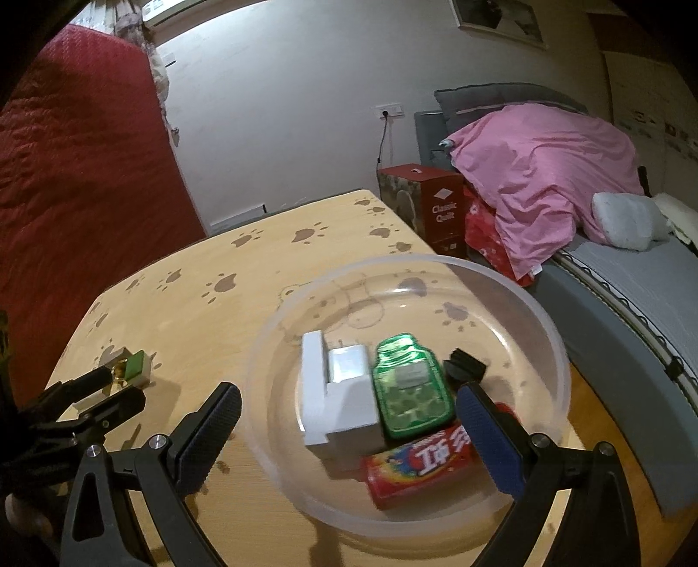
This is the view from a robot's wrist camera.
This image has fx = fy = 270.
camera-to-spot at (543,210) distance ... 78.5cm
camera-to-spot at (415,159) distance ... 161.2cm
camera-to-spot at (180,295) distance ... 36.3cm
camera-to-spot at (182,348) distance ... 26.7cm
